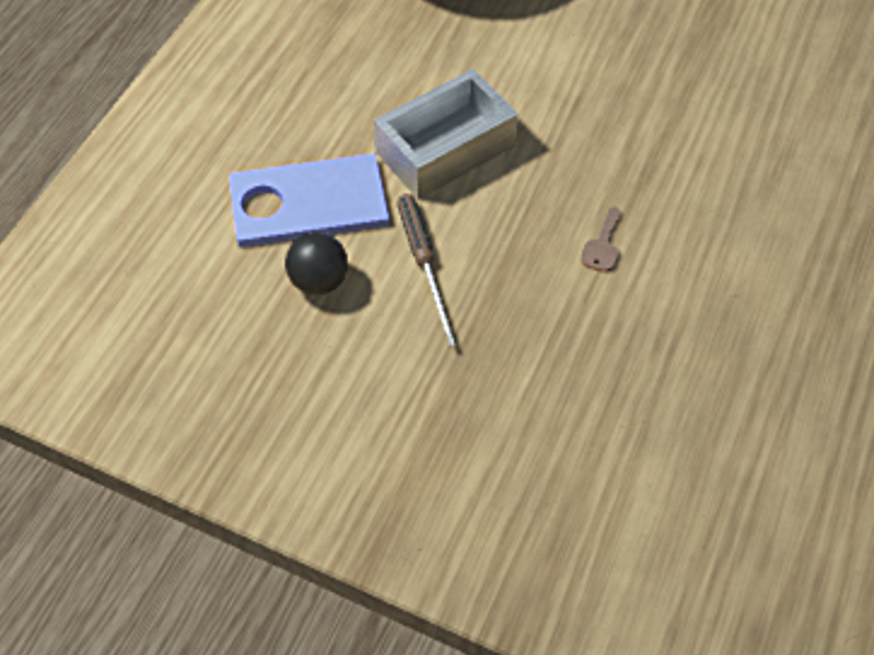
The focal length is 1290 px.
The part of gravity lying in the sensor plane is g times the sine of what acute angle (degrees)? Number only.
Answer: 32
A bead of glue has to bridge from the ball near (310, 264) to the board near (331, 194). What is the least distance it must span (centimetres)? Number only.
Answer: 1.9
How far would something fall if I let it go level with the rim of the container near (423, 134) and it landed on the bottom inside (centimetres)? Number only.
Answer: 2.9
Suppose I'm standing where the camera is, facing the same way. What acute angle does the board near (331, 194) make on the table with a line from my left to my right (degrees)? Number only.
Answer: 11
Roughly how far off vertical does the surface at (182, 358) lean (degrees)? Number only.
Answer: 90
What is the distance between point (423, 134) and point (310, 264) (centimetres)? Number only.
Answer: 16.3
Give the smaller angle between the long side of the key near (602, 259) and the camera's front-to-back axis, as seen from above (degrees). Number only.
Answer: 19
